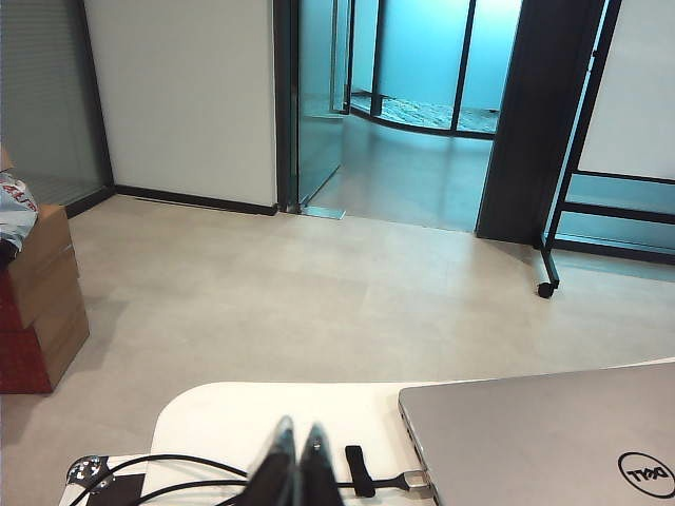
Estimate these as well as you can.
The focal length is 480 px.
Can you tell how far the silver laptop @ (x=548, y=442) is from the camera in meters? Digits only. 0.38
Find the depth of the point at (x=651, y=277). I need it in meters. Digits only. 2.18
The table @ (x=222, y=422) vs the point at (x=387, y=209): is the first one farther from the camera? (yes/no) No
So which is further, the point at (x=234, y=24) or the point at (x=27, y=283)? point at (x=234, y=24)
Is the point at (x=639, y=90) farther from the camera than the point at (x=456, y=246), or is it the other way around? point at (x=456, y=246)
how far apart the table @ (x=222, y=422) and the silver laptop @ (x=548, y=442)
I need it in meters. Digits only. 0.27
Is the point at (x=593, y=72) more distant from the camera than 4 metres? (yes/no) No
